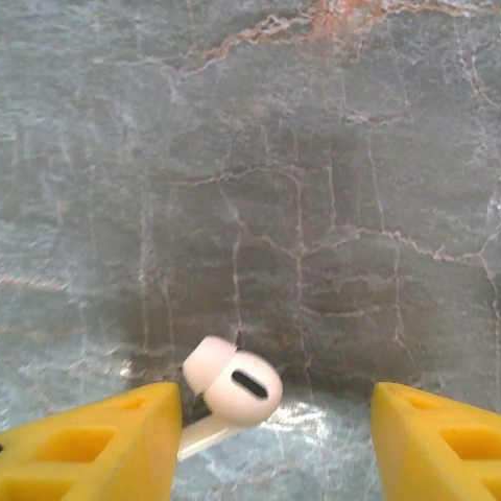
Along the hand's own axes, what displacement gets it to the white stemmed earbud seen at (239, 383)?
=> left by 0.008 m, up by 0.006 m, back by 0.001 m
